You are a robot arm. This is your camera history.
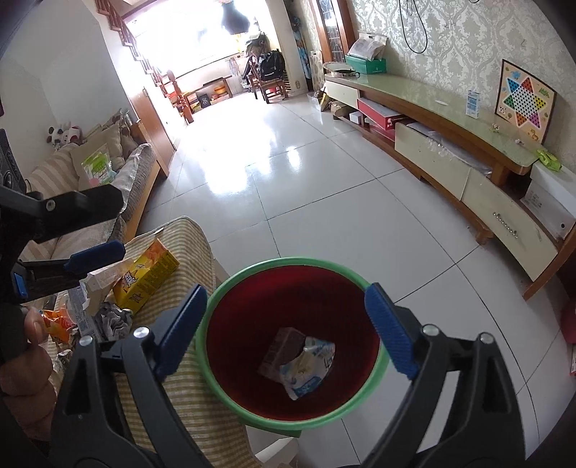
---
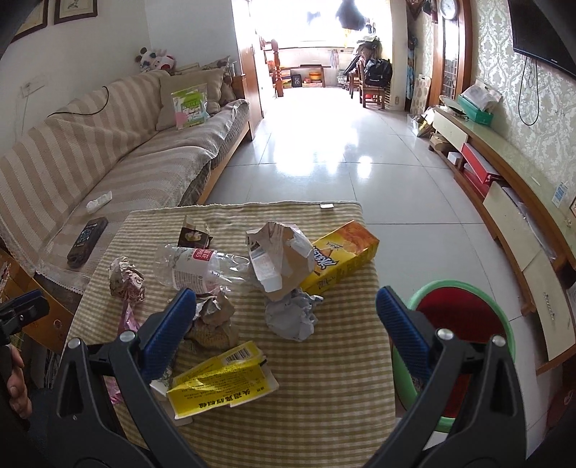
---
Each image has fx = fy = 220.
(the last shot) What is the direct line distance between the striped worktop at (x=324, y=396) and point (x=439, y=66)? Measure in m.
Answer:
2.550 metres
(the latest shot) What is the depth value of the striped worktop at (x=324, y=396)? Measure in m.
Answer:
0.187 metres
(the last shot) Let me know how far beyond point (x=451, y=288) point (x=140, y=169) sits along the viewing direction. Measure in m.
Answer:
0.512 metres
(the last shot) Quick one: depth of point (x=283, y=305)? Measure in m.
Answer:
0.222 metres
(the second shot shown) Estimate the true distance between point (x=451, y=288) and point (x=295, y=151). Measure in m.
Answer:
1.466 metres
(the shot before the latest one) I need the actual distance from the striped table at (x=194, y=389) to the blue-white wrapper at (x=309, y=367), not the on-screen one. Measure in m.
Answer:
0.161 metres
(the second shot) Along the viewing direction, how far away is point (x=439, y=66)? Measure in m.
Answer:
1.342 metres
